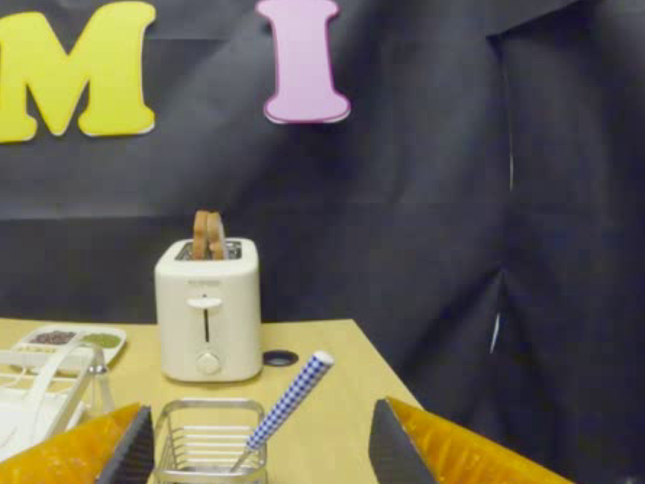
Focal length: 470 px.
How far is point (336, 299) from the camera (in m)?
0.90
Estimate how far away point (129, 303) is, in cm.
84.2
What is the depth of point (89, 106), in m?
0.81
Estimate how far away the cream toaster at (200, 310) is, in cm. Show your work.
True size ~ 11.9 cm
Edge pixels: (157, 312), (260, 309)
Apparent size = sqrt((260 - 157)**2 + (312 - 309)**2) = 103 px
Distance from the camera = focal length * true size / apparent size = 470 * 11.9 / 103 = 54.3 cm
